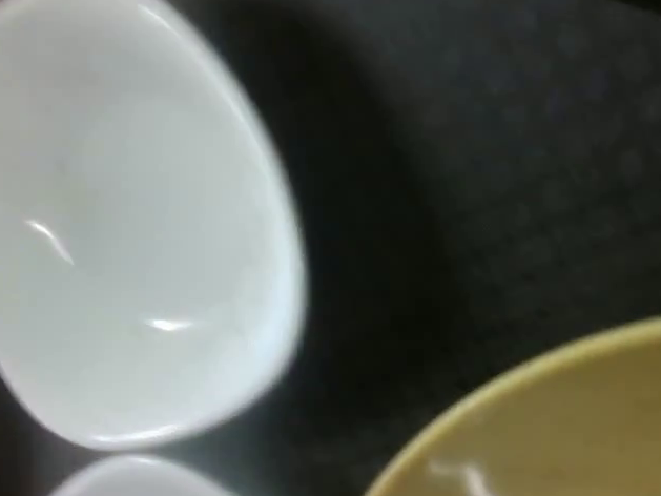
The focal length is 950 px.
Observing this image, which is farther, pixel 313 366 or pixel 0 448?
pixel 0 448

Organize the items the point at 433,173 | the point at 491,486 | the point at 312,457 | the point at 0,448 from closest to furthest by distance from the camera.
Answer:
the point at 491,486, the point at 433,173, the point at 312,457, the point at 0,448

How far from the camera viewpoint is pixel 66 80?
28.5 cm

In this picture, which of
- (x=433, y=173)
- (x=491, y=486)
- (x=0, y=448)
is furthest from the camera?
(x=0, y=448)

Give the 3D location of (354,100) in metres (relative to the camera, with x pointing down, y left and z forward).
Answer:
(-0.040, -0.007, 0.259)

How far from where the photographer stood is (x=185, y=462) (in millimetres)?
322

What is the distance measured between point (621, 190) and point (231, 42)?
0.117 metres

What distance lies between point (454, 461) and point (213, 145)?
0.409 feet

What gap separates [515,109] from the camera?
0.236 metres

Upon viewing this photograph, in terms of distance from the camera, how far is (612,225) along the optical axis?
0.754ft

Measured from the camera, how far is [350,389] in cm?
28.2

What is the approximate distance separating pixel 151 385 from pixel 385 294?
8.3 centimetres

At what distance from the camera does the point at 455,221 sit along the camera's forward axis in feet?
0.827

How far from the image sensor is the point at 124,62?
0.272 meters

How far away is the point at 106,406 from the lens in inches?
12.00

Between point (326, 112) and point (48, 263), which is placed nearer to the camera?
point (326, 112)

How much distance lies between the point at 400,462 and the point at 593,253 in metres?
0.085

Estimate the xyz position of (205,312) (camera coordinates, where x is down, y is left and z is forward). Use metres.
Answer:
(0.020, 0.038, 0.295)

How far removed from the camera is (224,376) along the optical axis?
0.913 feet

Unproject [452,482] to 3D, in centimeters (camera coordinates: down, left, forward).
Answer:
(4.8, -2.5, 18.9)

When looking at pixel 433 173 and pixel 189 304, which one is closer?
pixel 433 173

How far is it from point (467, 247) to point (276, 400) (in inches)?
3.35
